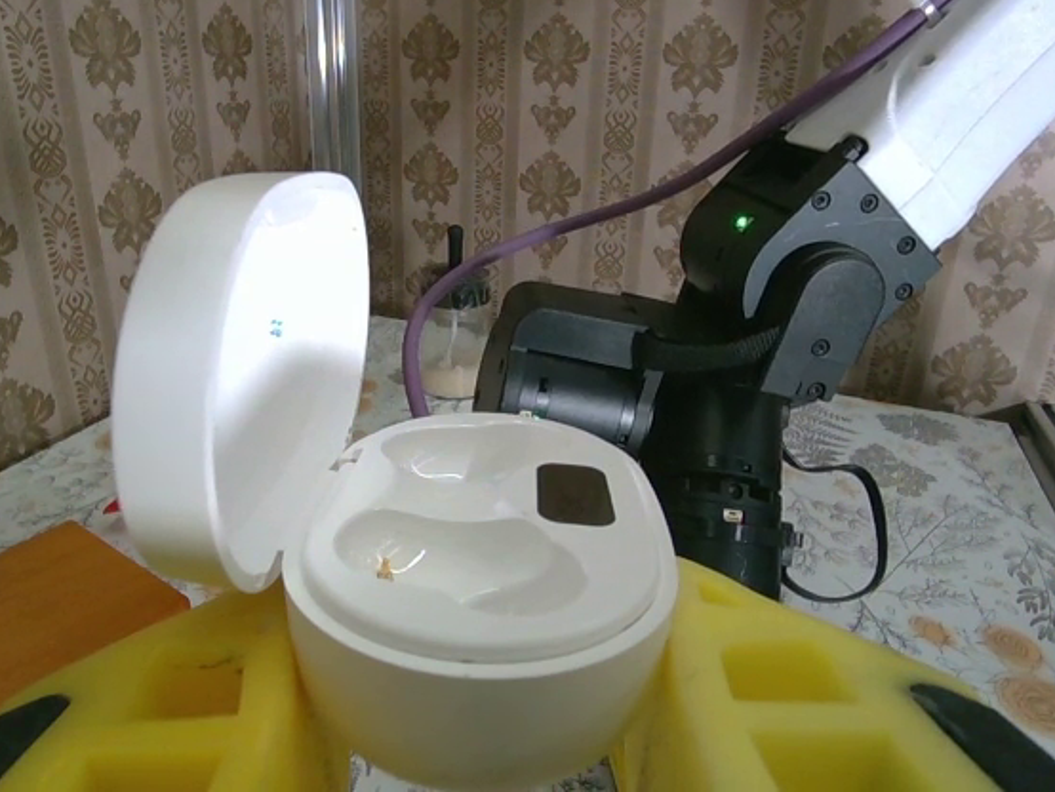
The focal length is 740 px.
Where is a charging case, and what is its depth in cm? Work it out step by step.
Pixel: (477, 568)
Opposite edges: (141, 267), (620, 736)
Apparent span = √((620 - 141)² + (736 - 267)²) = 670 px
Physical span ≈ 5.8 cm
Depth = focal length · physical span / apparent span = 740 · 5.8 / 670 = 6.4 cm
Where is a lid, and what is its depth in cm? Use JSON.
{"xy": [240, 358], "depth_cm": 8.1}
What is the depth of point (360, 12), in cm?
81.4
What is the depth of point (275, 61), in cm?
77.3
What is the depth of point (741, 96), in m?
0.688
